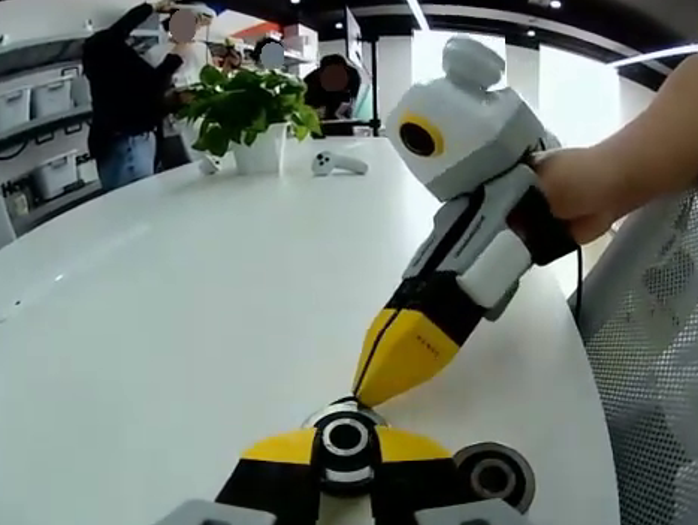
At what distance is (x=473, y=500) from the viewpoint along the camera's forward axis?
5.7 centimetres

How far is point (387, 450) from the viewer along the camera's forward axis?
0.086m

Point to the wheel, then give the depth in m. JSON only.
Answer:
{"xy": [344, 436], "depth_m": 0.109}

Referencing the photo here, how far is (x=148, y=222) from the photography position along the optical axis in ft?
1.523

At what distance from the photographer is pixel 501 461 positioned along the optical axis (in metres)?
0.098

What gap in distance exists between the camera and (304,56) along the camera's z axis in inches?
145.00

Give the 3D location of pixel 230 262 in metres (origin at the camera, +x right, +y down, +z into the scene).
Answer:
(-0.121, -0.001, 0.309)

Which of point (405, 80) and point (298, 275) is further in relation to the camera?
point (405, 80)

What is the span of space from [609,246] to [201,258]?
414 millimetres

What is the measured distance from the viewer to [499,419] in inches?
5.45

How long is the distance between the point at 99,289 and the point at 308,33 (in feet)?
16.741

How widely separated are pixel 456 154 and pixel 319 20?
549.4cm

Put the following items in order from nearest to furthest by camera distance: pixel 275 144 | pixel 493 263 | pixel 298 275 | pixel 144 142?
1. pixel 493 263
2. pixel 298 275
3. pixel 275 144
4. pixel 144 142

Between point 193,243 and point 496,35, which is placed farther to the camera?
point 496,35

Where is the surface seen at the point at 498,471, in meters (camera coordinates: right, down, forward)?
(0.060, 0.082, 0.095)

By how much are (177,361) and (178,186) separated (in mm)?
703

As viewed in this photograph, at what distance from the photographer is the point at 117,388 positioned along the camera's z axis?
0.151 m

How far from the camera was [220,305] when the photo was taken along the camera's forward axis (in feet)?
0.783
